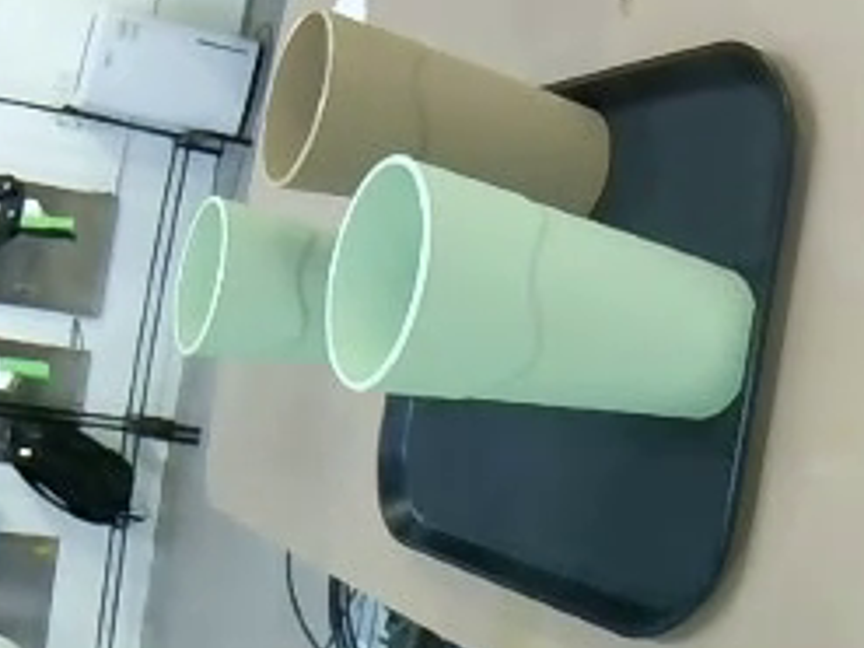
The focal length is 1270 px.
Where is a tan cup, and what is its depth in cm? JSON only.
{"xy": [362, 92], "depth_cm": 53.1}
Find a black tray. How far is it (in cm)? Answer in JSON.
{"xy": [603, 513], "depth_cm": 59.4}
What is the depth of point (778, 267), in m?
0.51
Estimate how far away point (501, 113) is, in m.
0.57
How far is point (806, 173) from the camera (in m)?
0.50
